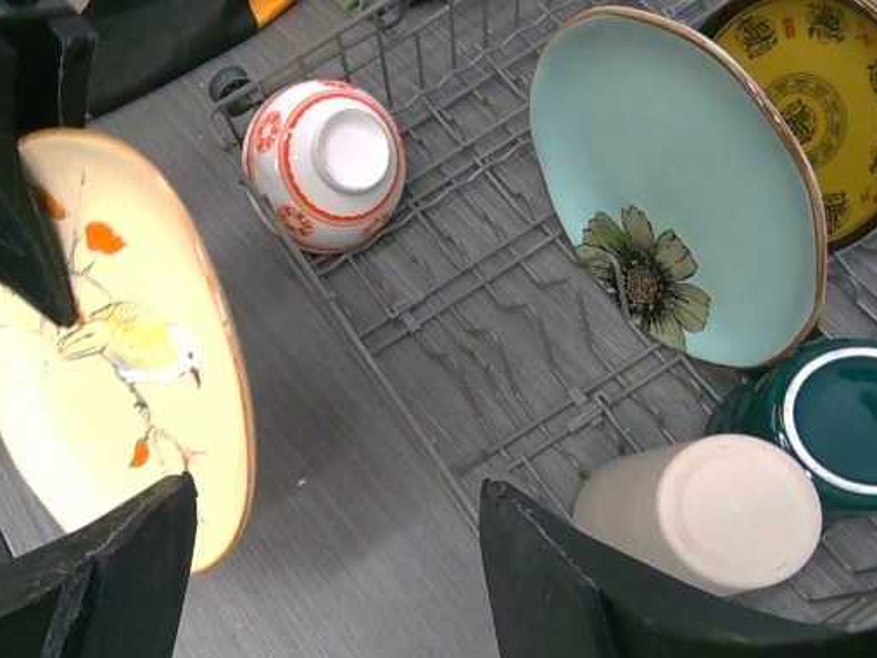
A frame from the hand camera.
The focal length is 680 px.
Operator: Suppose the small yellow patterned plate at (820, 59) moved straight down the image without any sideways drift. Would it end up in the right half of the frame?
Robot: yes
Operator: In a 1x2 grid whose cells are indexed by decreasing x, which cell contains the small yellow patterned plate at (820, 59), column 1 or column 0?
Robot: column 0
